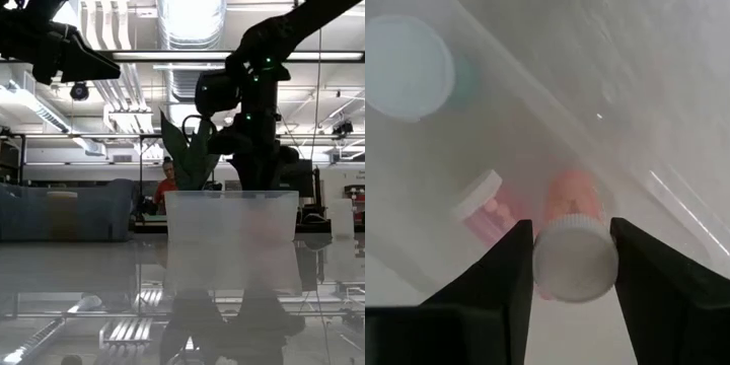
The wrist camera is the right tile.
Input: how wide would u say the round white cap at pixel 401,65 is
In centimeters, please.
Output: Around 2.6 cm
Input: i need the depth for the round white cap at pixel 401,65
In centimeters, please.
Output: Around 9.0 cm
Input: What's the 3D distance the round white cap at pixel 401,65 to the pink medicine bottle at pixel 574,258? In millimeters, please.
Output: Around 72 mm
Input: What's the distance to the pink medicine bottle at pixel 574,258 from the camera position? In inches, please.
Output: Around 3.8 in
